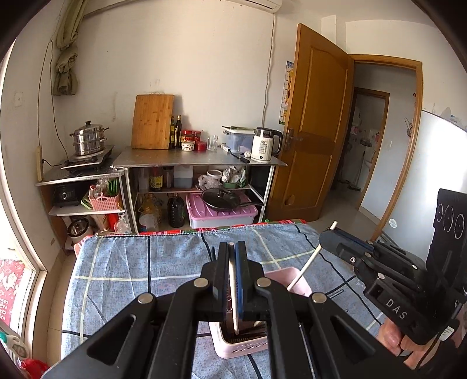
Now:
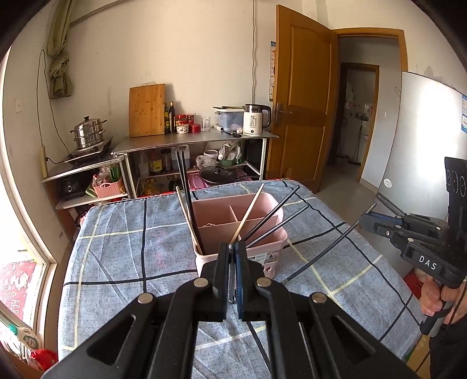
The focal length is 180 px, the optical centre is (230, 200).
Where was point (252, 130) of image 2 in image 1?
[260, 156]
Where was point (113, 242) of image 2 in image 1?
[115, 290]
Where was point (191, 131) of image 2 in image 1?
[196, 149]
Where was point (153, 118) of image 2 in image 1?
[159, 130]
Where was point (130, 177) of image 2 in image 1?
[129, 193]
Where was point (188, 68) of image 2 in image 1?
[200, 80]
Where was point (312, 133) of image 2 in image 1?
[319, 161]
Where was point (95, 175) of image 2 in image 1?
[92, 186]
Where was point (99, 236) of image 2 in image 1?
[98, 279]
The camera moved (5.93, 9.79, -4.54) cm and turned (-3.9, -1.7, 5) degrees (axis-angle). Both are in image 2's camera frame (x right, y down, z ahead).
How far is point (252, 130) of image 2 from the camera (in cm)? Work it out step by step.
In image 1: (260, 156)
Lens distortion: small
Without the rotation = (260, 156) rotated by (3.9, 1.7, -5) degrees = (262, 140)
Parallax in x = 262 − 252 = 10 px
Pixels from centre = 262 − 230 = 32 px
Depth = (focal length × move right − pixels from centre × move ahead) / parallax = (180 × 5.93 − 32 × (-4.54)) / 10 = (1067.4 − (-145.28)) / 10 = 1212.68 / 10 = 121.3 cm
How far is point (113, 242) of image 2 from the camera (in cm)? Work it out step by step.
In image 1: (115, 290)
Lens distortion: too large to triangulate
Depth ≈ 37.0 cm
